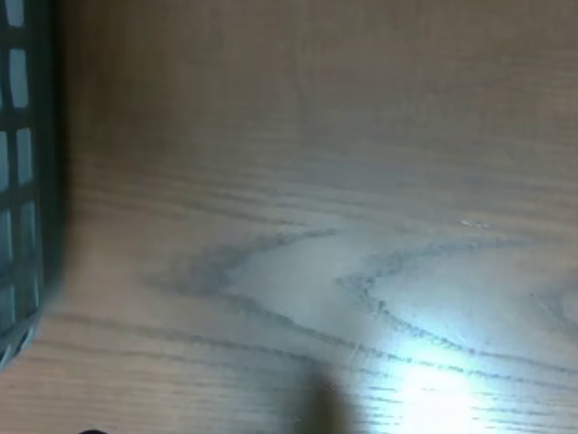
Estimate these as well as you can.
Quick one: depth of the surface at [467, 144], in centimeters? Roughly 31.9 centimeters from the viewpoint.
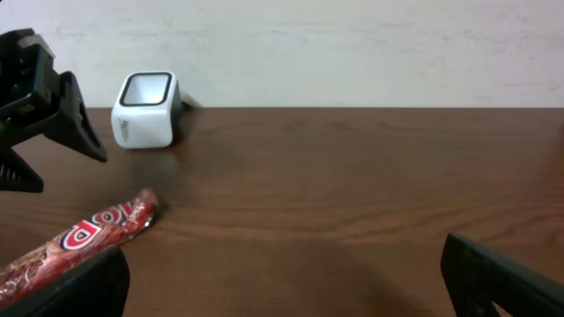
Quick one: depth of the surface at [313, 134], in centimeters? Roughly 51.0 centimeters from the viewpoint.
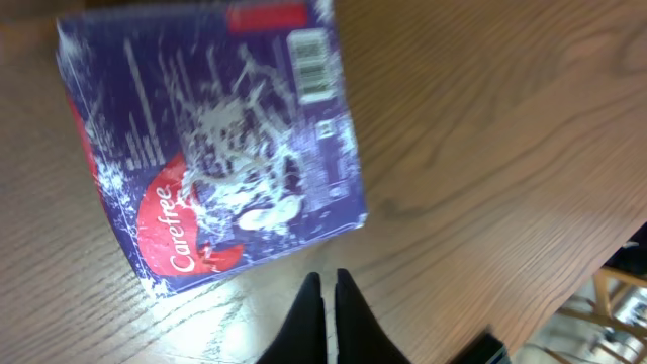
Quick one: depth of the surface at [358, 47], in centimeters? Roughly 22.7 centimeters from the viewpoint.
